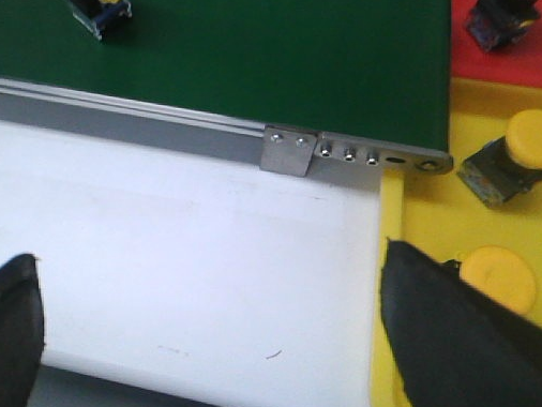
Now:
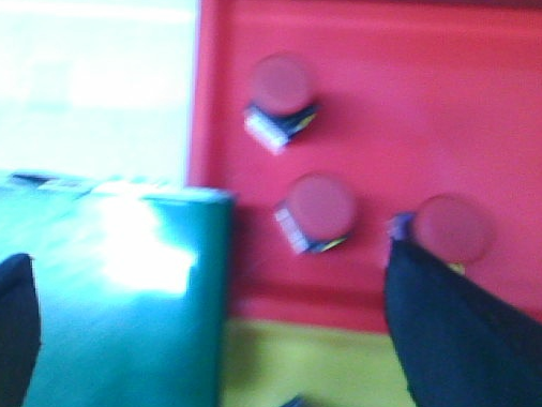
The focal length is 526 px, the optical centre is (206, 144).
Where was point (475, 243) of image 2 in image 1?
out of view
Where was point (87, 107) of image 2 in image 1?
out of view
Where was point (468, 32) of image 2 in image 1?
out of view
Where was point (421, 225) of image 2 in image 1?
out of view
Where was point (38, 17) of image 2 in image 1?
out of view
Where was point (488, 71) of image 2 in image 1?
out of view
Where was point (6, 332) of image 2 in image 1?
on the gripper
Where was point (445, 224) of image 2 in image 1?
out of view
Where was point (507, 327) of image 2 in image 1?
on the gripper
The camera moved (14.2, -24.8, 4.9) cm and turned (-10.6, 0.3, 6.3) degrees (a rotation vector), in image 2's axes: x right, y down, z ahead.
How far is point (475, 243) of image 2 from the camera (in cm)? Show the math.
Same point in image 1: out of view, so can't triangulate
Estimated depth ≈ 27.4 cm
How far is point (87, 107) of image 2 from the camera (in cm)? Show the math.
Same point in image 1: out of view, so can't triangulate
Estimated depth ≈ 39.1 cm
